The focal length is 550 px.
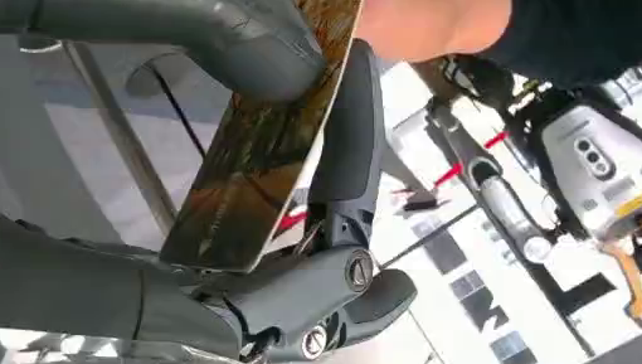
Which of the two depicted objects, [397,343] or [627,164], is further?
[397,343]

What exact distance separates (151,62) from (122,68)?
0.122 m

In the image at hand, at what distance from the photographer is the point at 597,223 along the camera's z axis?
61.68 inches

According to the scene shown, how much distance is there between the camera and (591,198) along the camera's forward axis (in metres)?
1.562

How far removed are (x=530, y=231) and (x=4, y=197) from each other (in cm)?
142.3

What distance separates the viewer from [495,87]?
165.9 centimetres

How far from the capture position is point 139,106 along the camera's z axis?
7.483ft

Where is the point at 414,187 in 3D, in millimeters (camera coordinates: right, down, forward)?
(557, 25, 3294)

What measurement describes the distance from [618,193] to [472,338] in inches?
159.31

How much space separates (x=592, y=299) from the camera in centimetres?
500.8

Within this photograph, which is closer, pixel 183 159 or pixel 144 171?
pixel 144 171

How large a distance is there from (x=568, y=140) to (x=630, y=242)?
342 mm

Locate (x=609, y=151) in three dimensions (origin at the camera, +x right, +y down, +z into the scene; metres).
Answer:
(0.806, -0.086, 1.540)

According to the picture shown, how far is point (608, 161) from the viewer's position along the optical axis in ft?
5.043

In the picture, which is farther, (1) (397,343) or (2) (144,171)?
(1) (397,343)

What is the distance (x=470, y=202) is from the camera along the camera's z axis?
5374 mm

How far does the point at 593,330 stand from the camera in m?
4.977
